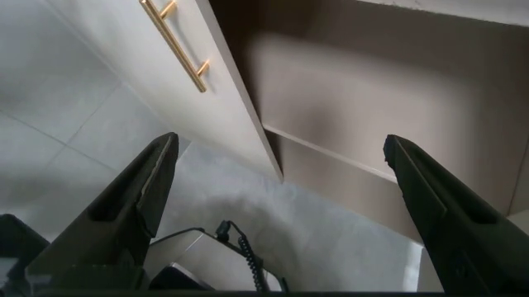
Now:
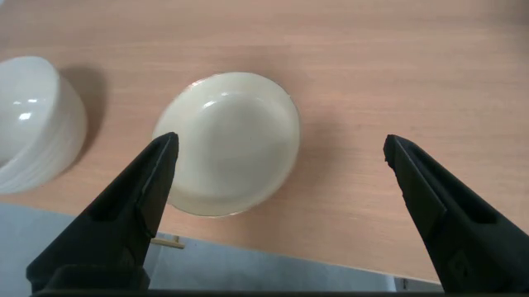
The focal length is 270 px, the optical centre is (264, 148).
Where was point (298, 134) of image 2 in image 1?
out of view
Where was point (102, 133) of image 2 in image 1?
out of view
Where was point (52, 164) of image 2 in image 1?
out of view
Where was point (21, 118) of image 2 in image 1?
out of view
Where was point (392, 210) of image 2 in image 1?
out of view
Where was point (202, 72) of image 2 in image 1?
out of view
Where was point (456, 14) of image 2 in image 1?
out of view
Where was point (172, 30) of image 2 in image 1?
out of view
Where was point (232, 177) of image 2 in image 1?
out of view
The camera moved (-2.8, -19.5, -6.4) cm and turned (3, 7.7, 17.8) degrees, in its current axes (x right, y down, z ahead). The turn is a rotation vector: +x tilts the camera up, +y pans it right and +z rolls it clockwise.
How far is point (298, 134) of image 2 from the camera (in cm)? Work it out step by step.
Match in image 1: out of view, so can't triangulate
Depth by eye ≈ 24.5 cm
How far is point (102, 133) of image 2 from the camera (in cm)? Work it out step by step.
Match in image 1: out of view, so can't triangulate
Depth by eye ≈ 30.8 cm
